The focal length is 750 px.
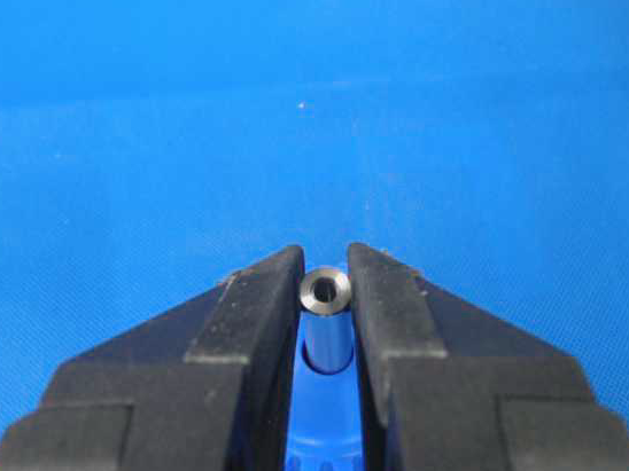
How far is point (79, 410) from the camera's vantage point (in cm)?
7.7

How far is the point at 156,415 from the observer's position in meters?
0.076

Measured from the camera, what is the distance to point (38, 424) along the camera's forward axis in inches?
2.94

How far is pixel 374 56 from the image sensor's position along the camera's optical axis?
292 mm

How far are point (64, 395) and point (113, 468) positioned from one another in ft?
0.043

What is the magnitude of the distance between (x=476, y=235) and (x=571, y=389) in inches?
7.05

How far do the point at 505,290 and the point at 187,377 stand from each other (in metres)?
0.181

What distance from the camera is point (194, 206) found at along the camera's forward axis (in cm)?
26.2

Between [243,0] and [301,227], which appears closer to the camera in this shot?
[301,227]

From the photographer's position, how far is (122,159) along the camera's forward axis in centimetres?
27.1

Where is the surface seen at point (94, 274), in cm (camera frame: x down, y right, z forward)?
(1.3, -7.3, 25.1)

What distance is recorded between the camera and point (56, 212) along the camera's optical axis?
0.262 metres

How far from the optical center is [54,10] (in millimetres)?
305

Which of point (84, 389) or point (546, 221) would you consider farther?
point (546, 221)

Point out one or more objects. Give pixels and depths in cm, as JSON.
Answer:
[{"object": "silvery-grey metal shaft", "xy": [324, 290], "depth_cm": 15.5}]

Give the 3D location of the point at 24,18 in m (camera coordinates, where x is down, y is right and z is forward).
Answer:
(-0.088, -0.117, 0.303)

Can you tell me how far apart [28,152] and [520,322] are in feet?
0.602

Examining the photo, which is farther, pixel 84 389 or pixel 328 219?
pixel 328 219
